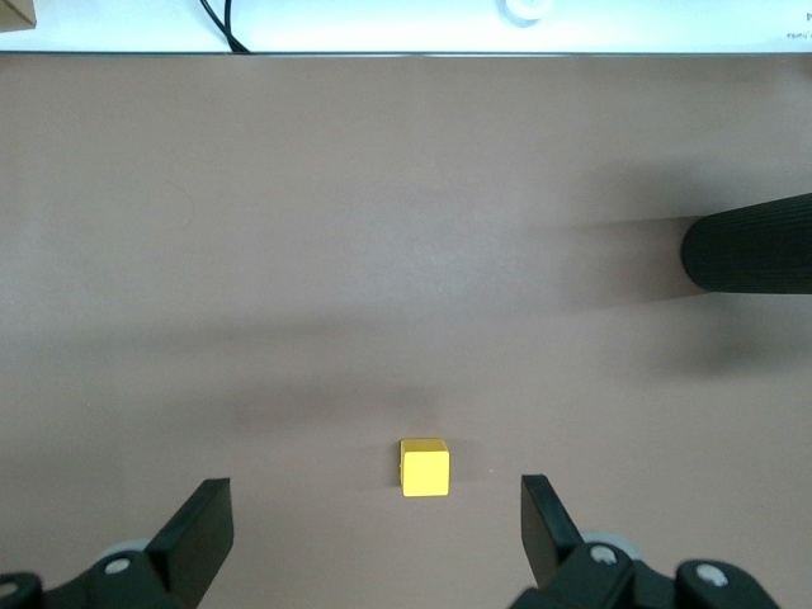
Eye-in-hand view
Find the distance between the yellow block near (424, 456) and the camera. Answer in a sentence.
The yellow block near (424, 456) is at a depth of 53.2 cm.
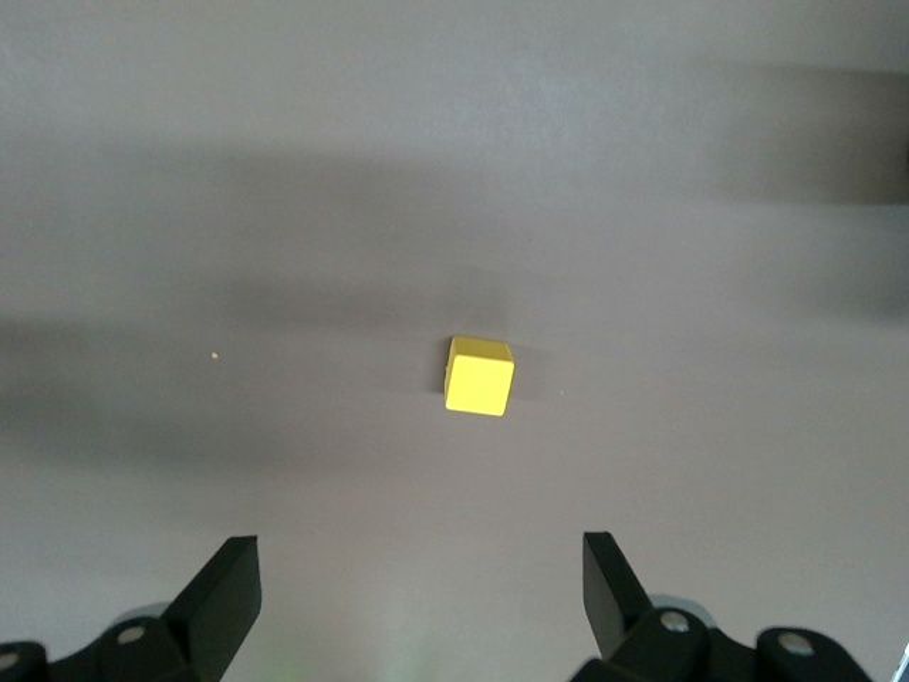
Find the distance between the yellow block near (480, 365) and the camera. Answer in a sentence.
The yellow block near (480, 365) is at a depth of 44.4 cm.
